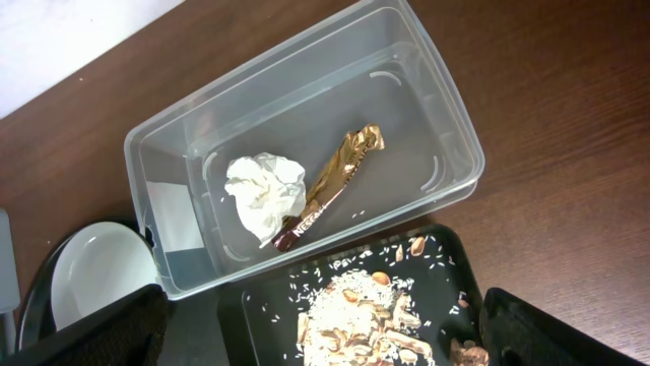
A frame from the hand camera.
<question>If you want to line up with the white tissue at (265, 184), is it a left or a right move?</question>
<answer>left</answer>
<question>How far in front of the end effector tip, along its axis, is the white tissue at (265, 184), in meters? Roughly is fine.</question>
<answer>0.25</answer>
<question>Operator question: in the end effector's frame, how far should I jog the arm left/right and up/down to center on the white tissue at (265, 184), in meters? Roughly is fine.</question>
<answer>0.06 to the left and 0.08 down</answer>
